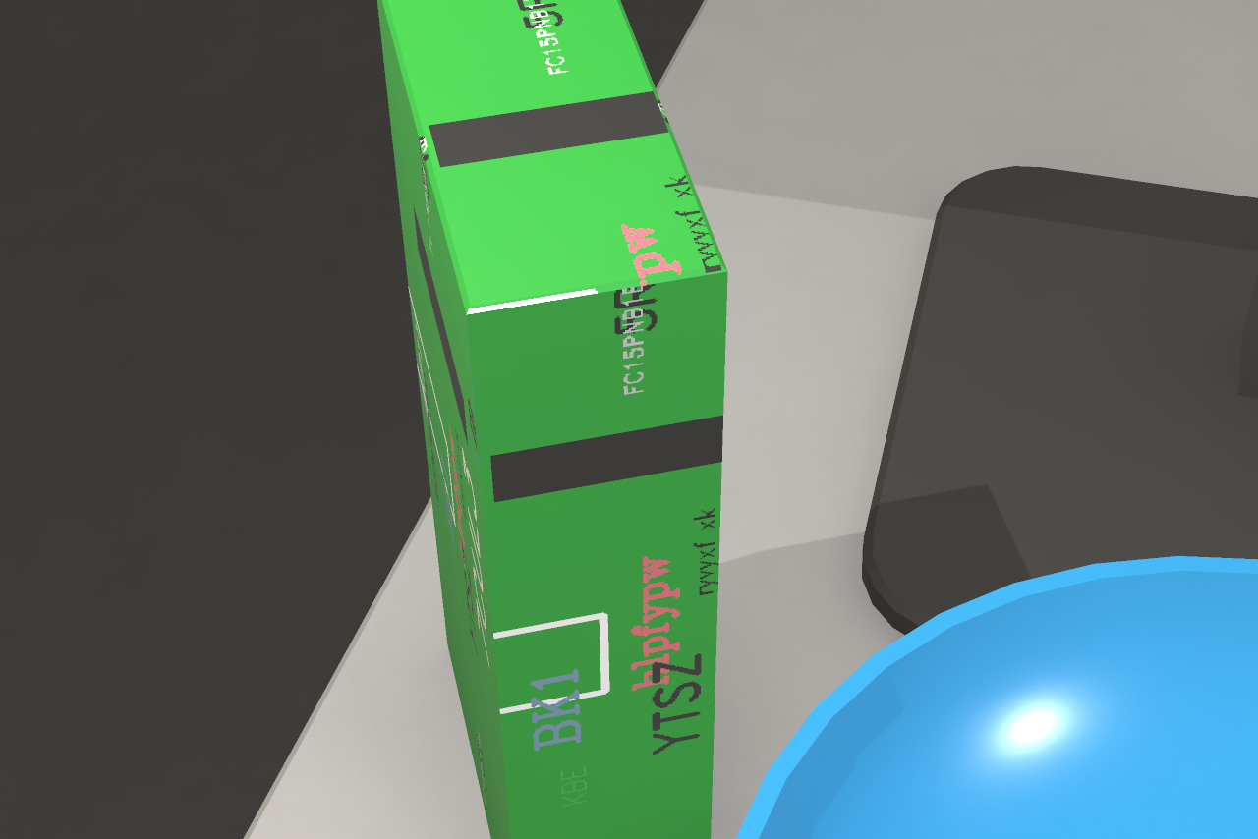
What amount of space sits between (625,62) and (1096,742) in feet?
0.43

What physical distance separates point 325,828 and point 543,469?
162 mm

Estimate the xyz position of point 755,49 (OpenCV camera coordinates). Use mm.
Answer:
(38, -111, 667)

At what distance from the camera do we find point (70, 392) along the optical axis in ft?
5.41

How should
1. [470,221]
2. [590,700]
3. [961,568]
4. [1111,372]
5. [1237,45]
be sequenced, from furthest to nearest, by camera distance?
[1237,45] > [1111,372] > [961,568] > [590,700] > [470,221]

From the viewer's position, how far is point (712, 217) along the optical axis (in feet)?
2.01

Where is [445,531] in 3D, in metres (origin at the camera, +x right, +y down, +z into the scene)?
(-0.037, 0.022, 0.445)

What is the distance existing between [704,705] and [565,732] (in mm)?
25

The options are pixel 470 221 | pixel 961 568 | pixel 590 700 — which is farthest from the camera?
pixel 961 568

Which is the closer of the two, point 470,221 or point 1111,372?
point 470,221

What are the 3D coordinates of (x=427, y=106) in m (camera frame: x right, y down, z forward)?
(-0.032, -0.049, 0.349)

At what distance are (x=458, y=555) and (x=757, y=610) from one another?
0.12 m

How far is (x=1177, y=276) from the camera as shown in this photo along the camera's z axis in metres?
0.58

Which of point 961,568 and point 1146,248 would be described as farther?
point 1146,248

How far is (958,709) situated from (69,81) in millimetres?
1695

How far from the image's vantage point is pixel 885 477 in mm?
531

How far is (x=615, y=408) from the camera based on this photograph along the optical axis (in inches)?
13.30

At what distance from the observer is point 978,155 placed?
0.63 m

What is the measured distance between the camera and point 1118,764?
34.7cm

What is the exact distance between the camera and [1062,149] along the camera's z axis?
0.63 meters

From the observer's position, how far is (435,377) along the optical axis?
39.9cm

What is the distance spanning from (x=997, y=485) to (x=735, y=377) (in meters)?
0.08

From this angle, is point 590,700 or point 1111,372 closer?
point 590,700
